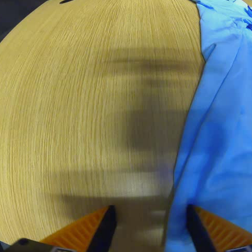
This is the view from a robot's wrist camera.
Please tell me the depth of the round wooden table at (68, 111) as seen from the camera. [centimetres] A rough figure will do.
Approx. 18 cm
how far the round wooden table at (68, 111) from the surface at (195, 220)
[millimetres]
Approx. 173 mm
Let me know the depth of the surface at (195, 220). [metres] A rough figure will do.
Approx. 0.10 m
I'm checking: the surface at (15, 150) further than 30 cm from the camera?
No
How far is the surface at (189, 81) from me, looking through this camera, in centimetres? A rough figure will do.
Approx. 17 cm
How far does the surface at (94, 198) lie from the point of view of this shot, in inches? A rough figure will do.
Approx. 6 in
